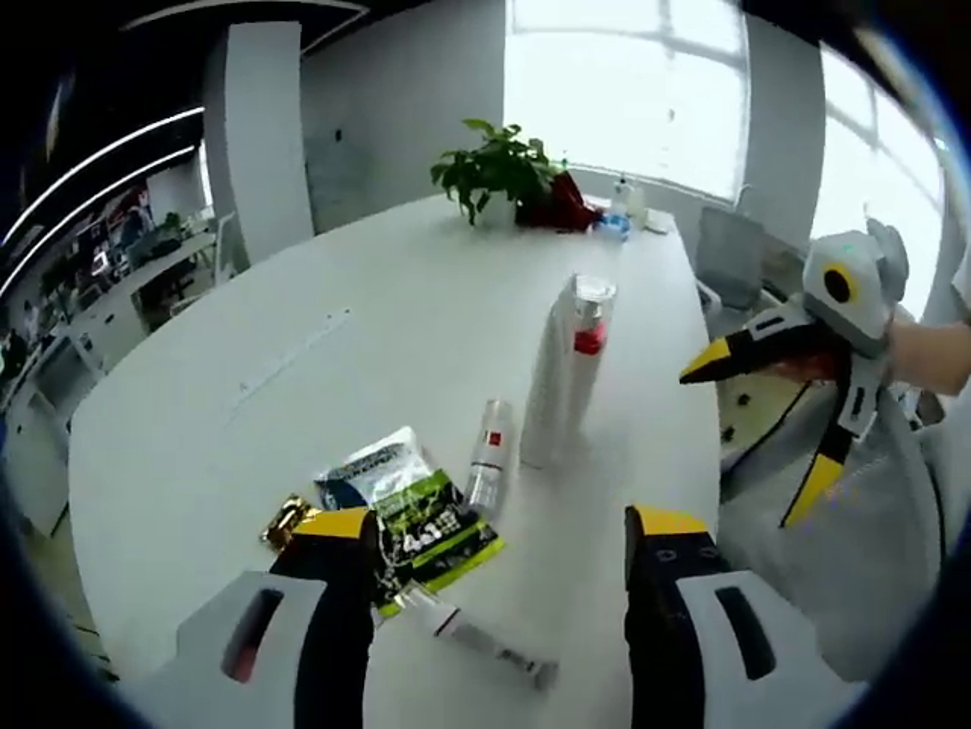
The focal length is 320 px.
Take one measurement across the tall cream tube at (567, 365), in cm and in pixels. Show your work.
Real span ≈ 16.0 cm
Endpoints: (540, 470), (590, 277)
Span in pixels = √((590 − 540)² + (470 − 277)²) = 199 px
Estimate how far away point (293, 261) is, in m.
0.762
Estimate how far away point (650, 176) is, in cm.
179.5
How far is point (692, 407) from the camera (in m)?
0.355
